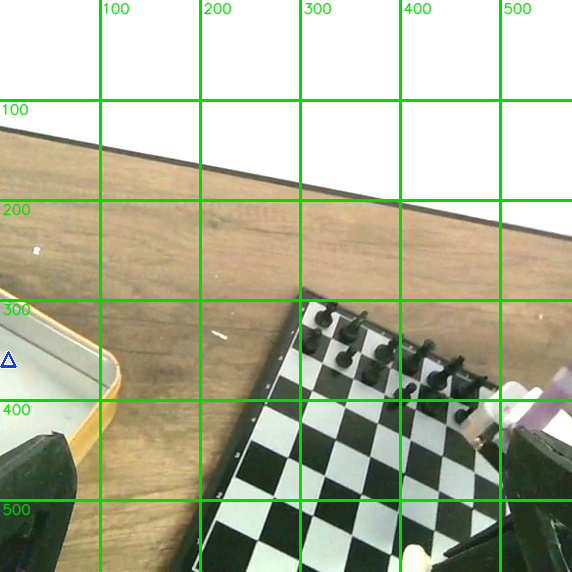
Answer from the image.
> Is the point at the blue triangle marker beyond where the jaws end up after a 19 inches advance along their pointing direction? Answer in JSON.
{"estimate": false}
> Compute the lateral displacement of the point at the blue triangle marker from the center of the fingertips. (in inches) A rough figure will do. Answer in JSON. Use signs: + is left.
{"left_in": 8}
